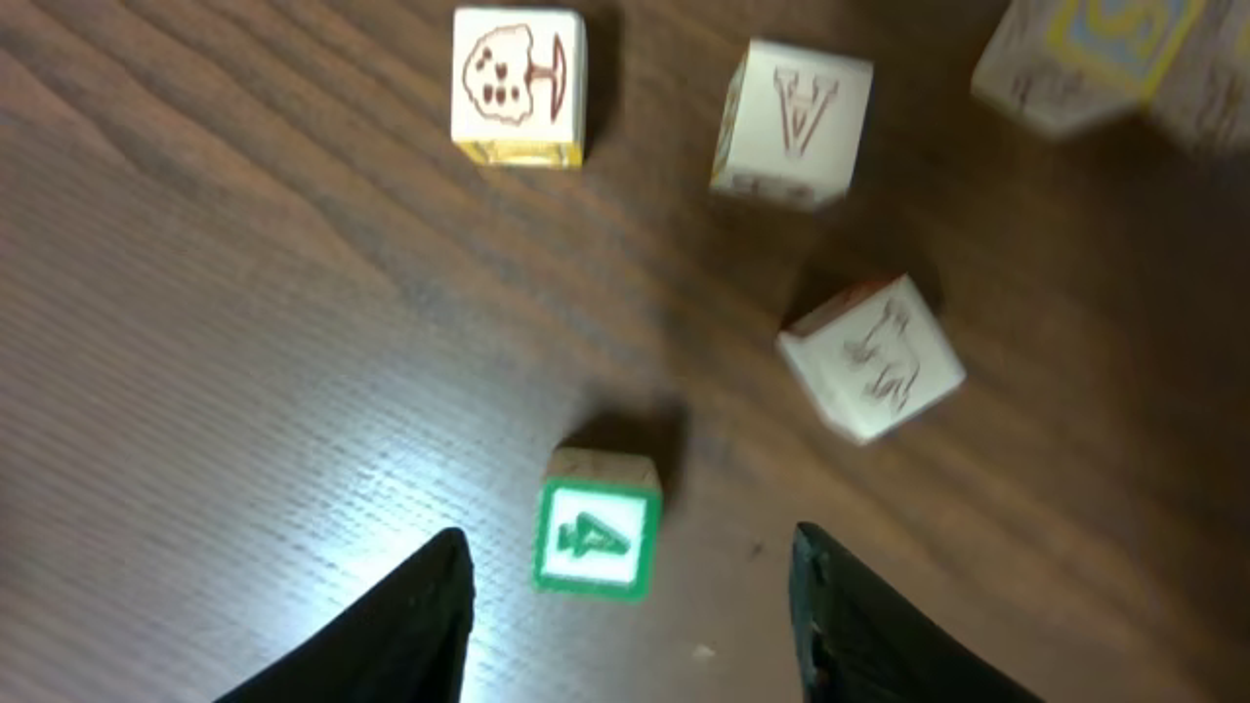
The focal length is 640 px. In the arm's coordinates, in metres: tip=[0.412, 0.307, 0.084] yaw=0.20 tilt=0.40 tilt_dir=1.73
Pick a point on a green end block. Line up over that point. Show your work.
Green end block: at (596, 516)
Going straight down, the gripper lands at: (615, 484)
Error right in the picture ≈ -0.005 m
Error up in the picture ≈ -0.007 m
Picture right, in the arm's axes = (cos(yaw), sin(yaw)) = (cos(0.20), sin(0.20)) = (0.980, 0.199)
Picture up, in the arm's axes = (-sin(yaw), cos(yaw)) = (-0.199, 0.980)
Move = error right * picture right + error up * picture up = -0.005 * (0.980, 0.199) + (-0.007) * (-0.199, 0.980) = (-0.004, -0.008) m
Goal = tip + move = (0.412, 0.307) + (-0.004, -0.008) = (0.408, 0.299) m
Distance to move = sqrt((-0.004)^2 + (-0.008)^2) = 0.009 m
Lined up already (within 0.02 m)? 0.009 < 0.02, so yes
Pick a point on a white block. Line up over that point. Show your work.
White block: at (1079, 57)
Going straight down, the gripper lands at: (615, 484)
Error right in the picture ≈ 0.108 m
Error up in the picture ≈ 0.102 m
Picture right, in the arm's axes = (cos(yaw), sin(yaw)) = (cos(0.20), sin(0.20)) = (0.980, 0.199)
Picture up, in the arm's axes = (-sin(yaw), cos(yaw)) = (-0.199, 0.980)
Move = error right * picture right + error up * picture up = 0.108 * (0.980, 0.199) + 0.102 * (-0.199, 0.980) = (0.086, 0.121) m
Goal = tip + move = (0.412, 0.307) + (0.086, 0.121) = (0.498, 0.428) m
Distance to move = sqrt(0.086^2 + 0.121^2) = 0.148 m
Lined up already (within 0.02 m)? 0.148 >= 0.02, so no
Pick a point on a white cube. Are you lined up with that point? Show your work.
White cube: at (518, 47)
Going straight down, the gripper lands at: (615, 484)
Error right in the picture ≈ -0.023 m
Error up in the picture ≈ 0.104 m
Picture right, in the arm's axes = (cos(yaw), sin(yaw)) = (cos(0.20), sin(0.20)) = (0.980, 0.199)
Picture up, in the arm's axes = (-sin(yaw), cos(yaw)) = (-0.199, 0.980)
Move = error right * picture right + error up * picture up = -0.023 * (0.980, 0.199) + 0.104 * (-0.199, 0.980) = (-0.043, 0.097) m
Goal = tip + move = (0.412, 0.307) + (-0.043, 0.097) = (0.369, 0.404) m
Distance to move = sqrt((-0.043)^2 + 0.097^2) = 0.106 m
Lined up (within 0.02 m)? 0.106 >= 0.02, so no
